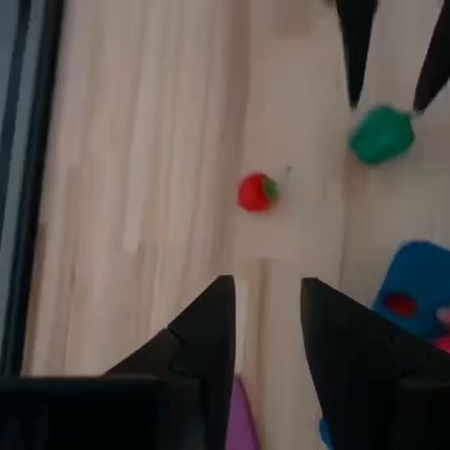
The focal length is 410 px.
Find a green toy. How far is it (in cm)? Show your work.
Position in the image: (381, 139)
Edges: (361, 121), (404, 151)
Size in pixels = sqrt((404 - 361)^2 + (151 - 121)^2) = 52 px
True size: about 4.8 cm
Depth = focal length * true size / size in pixels = 410 * 4.8 / 52 = 37.8 cm
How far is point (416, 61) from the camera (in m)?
0.399
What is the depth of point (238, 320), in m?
0.428
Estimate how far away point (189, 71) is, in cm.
48.3
